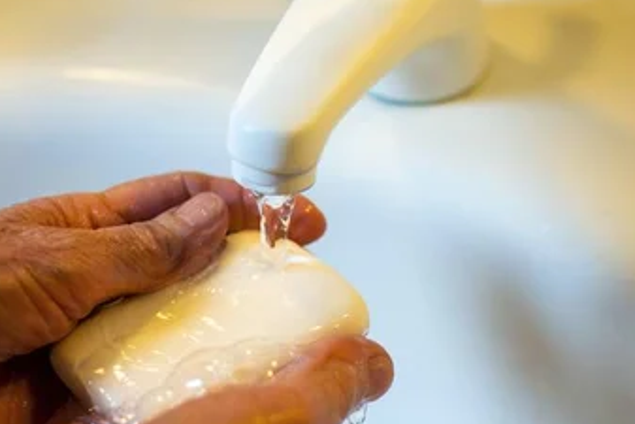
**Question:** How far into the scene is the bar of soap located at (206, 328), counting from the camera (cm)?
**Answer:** about 72.5 cm

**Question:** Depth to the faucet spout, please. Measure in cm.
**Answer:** about 71.2 cm

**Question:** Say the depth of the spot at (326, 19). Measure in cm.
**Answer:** about 71.9 cm

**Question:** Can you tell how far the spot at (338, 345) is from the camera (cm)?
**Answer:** about 70.6 cm

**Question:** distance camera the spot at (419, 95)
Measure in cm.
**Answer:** about 78.4 cm

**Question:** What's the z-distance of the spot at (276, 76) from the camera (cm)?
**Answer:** about 69.8 cm

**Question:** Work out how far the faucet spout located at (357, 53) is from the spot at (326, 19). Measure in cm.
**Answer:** about 1.5 cm

